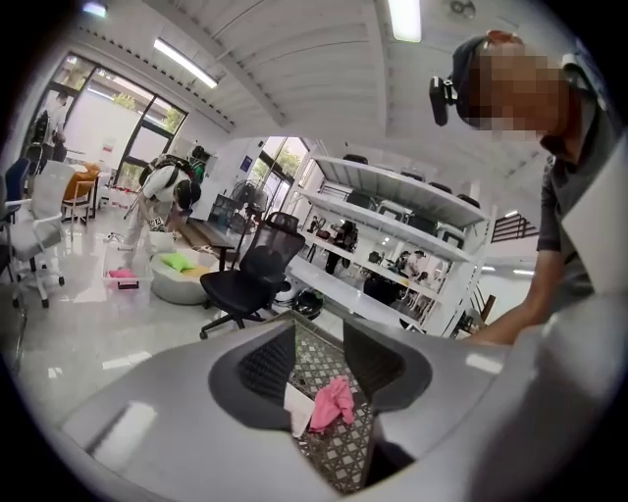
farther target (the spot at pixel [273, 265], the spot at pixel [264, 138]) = spot at pixel [264, 138]
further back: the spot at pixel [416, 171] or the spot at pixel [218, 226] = spot at pixel [218, 226]
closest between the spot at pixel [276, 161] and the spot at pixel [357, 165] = spot at pixel [357, 165]
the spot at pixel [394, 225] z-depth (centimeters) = 114
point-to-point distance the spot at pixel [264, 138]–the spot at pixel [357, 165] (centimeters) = 433
